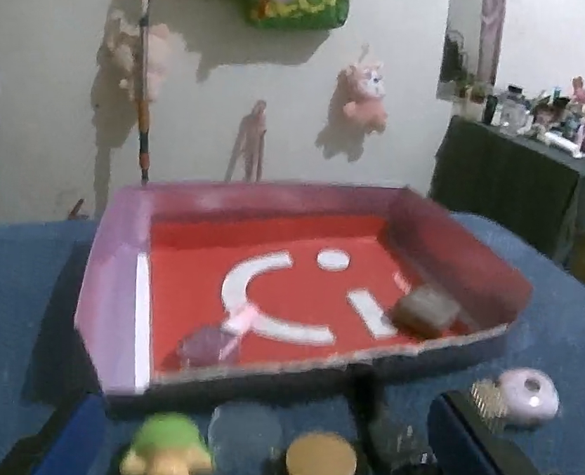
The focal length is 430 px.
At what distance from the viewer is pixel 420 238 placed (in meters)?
0.45

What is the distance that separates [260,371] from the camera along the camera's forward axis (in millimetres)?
229

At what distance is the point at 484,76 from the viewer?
1.59 metres

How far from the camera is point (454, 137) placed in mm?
1607

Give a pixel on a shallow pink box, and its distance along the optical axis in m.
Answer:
(116, 312), 0.318 m

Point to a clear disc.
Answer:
(246,431)

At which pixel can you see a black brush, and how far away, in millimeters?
(390, 431), 220 millimeters

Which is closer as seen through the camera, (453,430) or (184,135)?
(453,430)

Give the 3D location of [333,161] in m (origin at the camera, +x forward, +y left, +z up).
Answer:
(1.580, -0.151, 0.281)

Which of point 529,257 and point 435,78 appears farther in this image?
point 435,78

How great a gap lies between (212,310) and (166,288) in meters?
0.05

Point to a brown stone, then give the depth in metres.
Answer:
(425, 310), 0.336 metres

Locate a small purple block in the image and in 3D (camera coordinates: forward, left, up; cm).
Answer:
(208, 347), at (26.6, 5.3, -7.0)

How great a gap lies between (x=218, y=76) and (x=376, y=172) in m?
0.70

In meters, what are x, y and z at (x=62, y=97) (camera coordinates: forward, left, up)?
(1.209, 0.729, 0.469)

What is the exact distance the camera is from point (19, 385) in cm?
23.2

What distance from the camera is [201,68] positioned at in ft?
4.29

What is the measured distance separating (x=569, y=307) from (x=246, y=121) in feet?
3.98

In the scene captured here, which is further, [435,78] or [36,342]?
[435,78]

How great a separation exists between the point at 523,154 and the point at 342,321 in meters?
1.21

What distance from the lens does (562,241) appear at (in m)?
1.12

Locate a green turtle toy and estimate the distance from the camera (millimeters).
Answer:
(166, 456), 178 millimeters

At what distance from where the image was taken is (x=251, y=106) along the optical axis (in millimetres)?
1409
